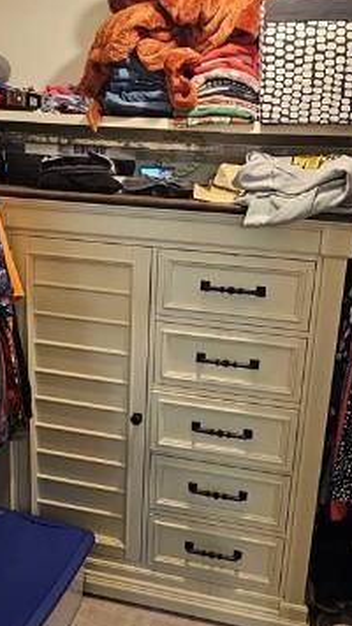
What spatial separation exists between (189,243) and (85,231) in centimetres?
37

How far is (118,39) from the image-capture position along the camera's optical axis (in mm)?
1906

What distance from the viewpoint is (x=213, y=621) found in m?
2.19

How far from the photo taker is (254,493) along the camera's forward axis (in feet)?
6.68

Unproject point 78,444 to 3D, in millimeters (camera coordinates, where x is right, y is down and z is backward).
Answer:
(-367, 494, -2208)

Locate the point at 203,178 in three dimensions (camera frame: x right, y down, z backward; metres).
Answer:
(0.10, -0.48, -2.05)

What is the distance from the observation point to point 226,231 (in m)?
1.83

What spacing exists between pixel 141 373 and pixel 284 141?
1.00 meters

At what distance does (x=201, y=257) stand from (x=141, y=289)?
24cm

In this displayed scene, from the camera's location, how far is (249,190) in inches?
70.3

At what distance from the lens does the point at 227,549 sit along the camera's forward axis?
212 centimetres

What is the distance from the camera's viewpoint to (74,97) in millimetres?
2138

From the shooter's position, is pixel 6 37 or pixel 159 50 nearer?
pixel 159 50

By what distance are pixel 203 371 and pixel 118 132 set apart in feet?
3.32

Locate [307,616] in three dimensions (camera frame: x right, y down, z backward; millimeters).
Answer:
(474, 1087, -2081)

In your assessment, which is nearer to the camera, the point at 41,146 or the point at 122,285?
the point at 122,285

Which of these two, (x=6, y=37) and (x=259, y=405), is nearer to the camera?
(x=259, y=405)

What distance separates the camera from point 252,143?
2.17 metres

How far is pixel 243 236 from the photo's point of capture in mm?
1819

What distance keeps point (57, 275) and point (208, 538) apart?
1.11 metres

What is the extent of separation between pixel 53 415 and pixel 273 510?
2.89 feet
